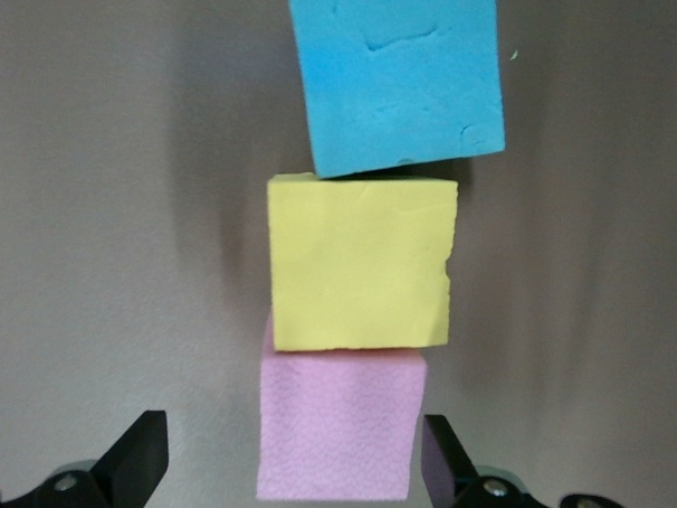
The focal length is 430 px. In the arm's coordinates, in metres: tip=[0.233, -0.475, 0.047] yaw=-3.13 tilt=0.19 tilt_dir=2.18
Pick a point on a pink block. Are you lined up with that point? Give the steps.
Pink block: at (341, 425)
Spot straight below the gripper: (295, 437)
Offset right in the picture ≈ 0.017 m
Offset up in the picture ≈ 0.006 m
Picture right, in the arm's axes = (cos(yaw), sin(yaw)) = (cos(-3.13), sin(-3.13)) = (-1.000, -0.012)
Picture up, in the arm's axes = (-sin(yaw), cos(yaw)) = (0.012, -1.000)
Move = offset right · picture right + offset up · picture up = 0.017 · (-1.000, -0.012) + 0.006 · (0.012, -1.000) = (-0.017, -0.006) m
Target = tip + move = (0.233, -0.475) + (-0.017, -0.006) = (0.216, -0.481) m
Distance to move = √((-0.017)² + (-0.006)²) = 0.018 m
Lined up (within 0.02 m)? 0.018 < 0.02, so yes
